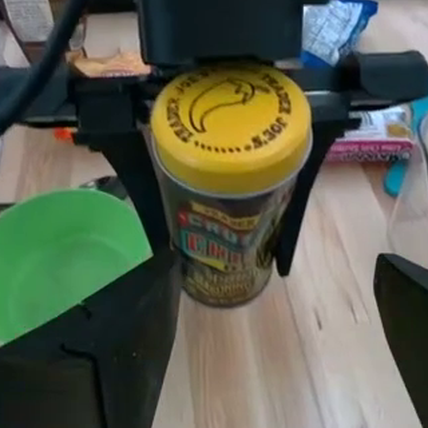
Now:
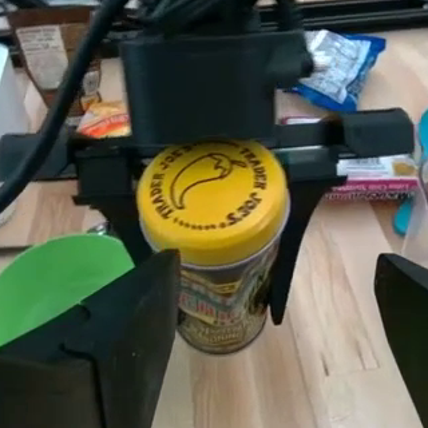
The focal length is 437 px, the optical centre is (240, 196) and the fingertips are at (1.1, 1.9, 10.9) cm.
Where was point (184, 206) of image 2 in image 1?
[204, 129]
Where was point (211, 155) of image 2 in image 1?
[231, 81]
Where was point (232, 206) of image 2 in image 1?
[256, 129]
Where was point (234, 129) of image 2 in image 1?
[260, 45]
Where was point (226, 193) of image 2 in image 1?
[249, 116]
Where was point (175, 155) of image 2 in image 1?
[191, 81]
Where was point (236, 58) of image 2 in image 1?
out of view
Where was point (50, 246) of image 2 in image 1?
[37, 203]
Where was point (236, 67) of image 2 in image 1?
out of view
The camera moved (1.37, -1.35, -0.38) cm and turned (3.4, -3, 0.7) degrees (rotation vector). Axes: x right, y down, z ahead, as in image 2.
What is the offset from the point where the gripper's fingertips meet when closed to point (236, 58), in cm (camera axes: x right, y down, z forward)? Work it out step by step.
Match in image 1: out of view, so can't triangulate
Depth: about 13.2 cm
Right of the camera = (x - centre x) * depth / focal length = (236 - 240) * 13.2 / 437 = -0.1 cm
Down from the camera = (y - centre y) * depth / focal length = (58 - 196) * 13.2 / 437 = -4.2 cm
From the fingertips = (right, down, depth) - fingertips = (-0.1, -4.2, 13.2) - (1.1, 1.9, 10.9) = (-1.2, -6.1, 2.3) cm
Is that point where the fingertips would close? no
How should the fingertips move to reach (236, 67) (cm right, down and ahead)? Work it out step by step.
Match in image 1: out of view, so can't triangulate
Depth: about 13.3 cm
Right of the camera = (x - centre x) * depth / focal length = (236 - 240) * 13.3 / 437 = -0.1 cm
Down from the camera = (y - centre y) * depth / focal length = (67 - 196) * 13.3 / 437 = -3.9 cm
From the fingertips = (right, down, depth) - fingertips = (-0.1, -3.9, 13.3) - (1.1, 1.9, 10.9) = (-1.2, -5.8, 2.4) cm
Is that point where the fingertips would close? no
